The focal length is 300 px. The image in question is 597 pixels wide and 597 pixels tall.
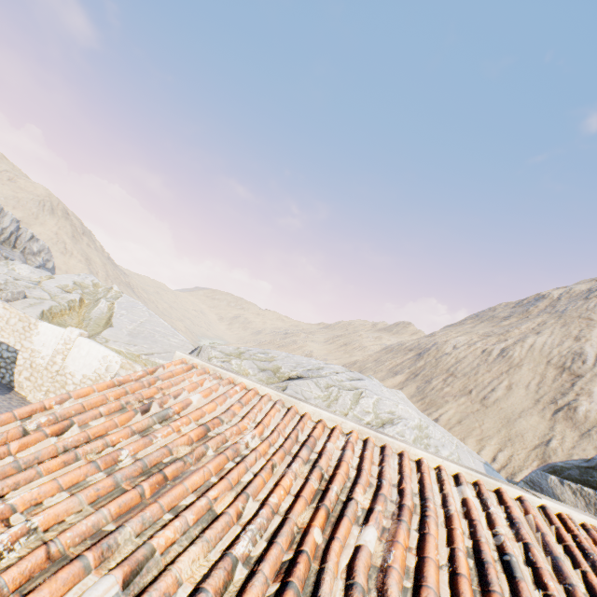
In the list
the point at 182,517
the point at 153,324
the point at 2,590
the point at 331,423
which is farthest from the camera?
the point at 153,324

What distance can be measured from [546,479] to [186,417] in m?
14.9

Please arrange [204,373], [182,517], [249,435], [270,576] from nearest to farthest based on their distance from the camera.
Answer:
[270,576] → [182,517] → [249,435] → [204,373]

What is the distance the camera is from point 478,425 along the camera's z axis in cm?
3067

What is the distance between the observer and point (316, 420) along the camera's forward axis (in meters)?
3.53

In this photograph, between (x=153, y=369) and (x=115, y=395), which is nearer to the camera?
(x=115, y=395)

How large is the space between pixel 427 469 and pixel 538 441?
33120 millimetres

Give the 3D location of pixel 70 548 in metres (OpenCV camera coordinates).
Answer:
(-1.15, 1.26, 1.50)

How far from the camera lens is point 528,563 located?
2.17 meters

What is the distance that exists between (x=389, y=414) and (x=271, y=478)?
1273 cm

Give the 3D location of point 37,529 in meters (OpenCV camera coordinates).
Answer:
(-1.34, 1.18, 1.53)

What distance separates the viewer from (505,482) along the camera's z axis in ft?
10.4

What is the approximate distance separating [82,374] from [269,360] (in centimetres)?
816

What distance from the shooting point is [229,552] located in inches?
65.4

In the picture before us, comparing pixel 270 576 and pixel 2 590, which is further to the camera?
pixel 270 576

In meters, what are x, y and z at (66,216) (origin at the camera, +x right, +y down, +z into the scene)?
(-60.43, -21.28, 77.81)

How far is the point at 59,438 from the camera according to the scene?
221 centimetres

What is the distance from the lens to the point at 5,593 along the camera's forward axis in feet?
4.14

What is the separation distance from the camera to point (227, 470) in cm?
232

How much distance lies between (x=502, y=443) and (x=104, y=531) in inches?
1378

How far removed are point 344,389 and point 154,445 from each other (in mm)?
12779

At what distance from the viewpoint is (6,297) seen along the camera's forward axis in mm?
17359

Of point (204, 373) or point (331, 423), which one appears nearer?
point (331, 423)
